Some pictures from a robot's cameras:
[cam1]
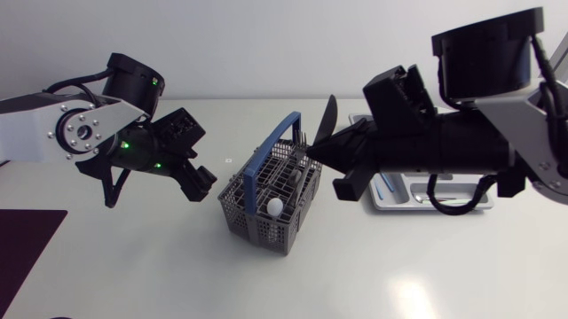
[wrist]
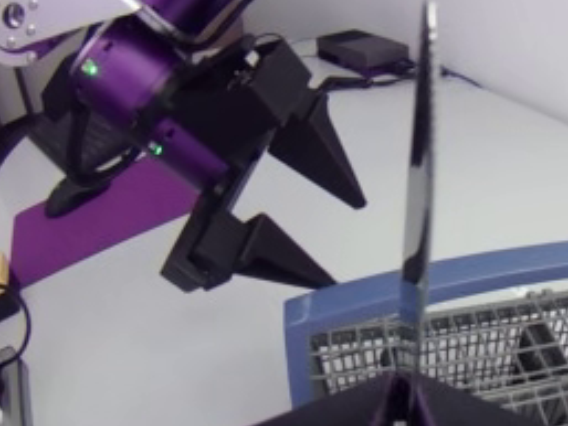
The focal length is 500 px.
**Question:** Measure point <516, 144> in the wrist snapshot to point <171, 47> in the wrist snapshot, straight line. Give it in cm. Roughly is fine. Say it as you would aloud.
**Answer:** sixty-two centimetres

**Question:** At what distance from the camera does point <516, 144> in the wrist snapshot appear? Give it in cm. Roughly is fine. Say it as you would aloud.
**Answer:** seventy-two centimetres

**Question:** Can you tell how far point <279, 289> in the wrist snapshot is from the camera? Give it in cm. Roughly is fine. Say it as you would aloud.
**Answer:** fifty-four centimetres

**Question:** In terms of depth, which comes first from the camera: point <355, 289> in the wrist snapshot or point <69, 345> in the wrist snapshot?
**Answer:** point <355, 289> in the wrist snapshot

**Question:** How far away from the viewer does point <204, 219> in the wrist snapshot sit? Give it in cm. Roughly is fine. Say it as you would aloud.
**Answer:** twenty-six centimetres

